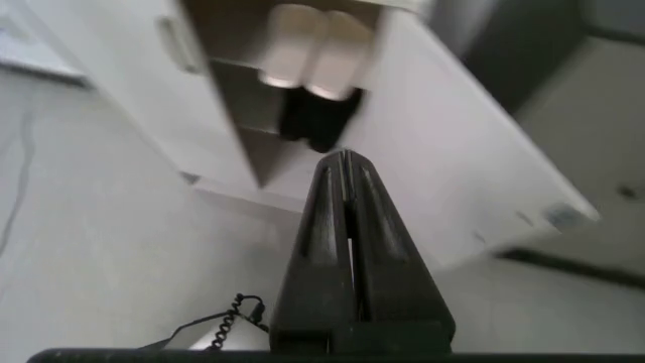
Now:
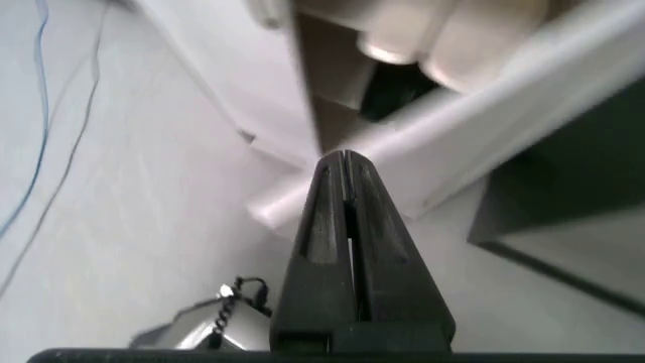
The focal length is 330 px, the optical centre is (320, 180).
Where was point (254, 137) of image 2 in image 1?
[197, 177]
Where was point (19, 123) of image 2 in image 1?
out of view
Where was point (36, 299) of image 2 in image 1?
out of view
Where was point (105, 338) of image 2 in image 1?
out of view
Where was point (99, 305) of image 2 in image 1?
out of view
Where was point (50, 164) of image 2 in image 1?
out of view
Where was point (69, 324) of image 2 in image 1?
out of view
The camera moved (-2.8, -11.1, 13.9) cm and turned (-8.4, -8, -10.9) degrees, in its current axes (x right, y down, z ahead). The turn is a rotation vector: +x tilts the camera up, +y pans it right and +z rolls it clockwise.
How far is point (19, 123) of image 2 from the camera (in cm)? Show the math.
In image 1: out of view, so can't triangulate
Depth by eye ≈ 112.2 cm
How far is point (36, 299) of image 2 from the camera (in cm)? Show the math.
In image 1: out of view, so can't triangulate
Depth by eye ≈ 98.3 cm
